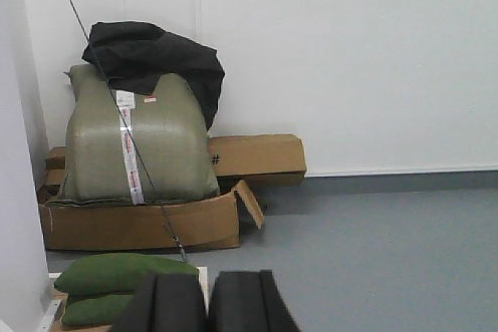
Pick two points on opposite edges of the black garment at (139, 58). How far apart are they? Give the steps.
Real size ≈ 58.8 cm
Edges: (90, 37), (219, 92)
Size in the image = √((219 − 90)² + (92 − 37)²) = 140 px
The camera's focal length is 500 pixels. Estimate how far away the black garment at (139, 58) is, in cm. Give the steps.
Distance from the camera = focal length × real size ÷ size in the image = 500 × 58.8 ÷ 140 = 210.0 cm
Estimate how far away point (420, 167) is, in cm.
256.1
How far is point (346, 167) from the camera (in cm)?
255.1
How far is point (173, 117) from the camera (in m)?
1.98
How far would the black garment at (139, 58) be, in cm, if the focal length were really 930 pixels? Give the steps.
Distance from the camera = focal length × real size ÷ size in the image = 930 × 58.8 ÷ 140 = 390.6 cm
